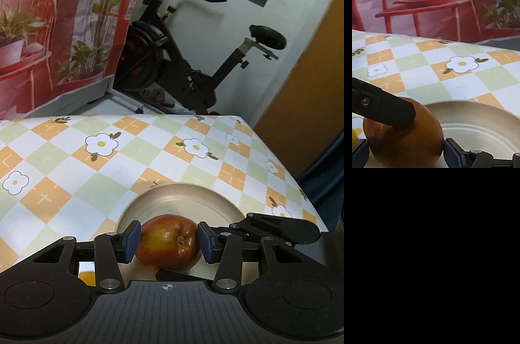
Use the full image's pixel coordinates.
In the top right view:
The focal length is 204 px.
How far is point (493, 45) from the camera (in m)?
0.965
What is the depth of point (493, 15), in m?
0.867
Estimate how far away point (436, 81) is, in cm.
30.9
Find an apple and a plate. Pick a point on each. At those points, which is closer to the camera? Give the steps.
Apple: at (410, 149), depth: about 12.6 cm
Plate: at (497, 130), depth: about 19.5 cm
Compare the depths: 12.6 < 19.5
Answer: apple
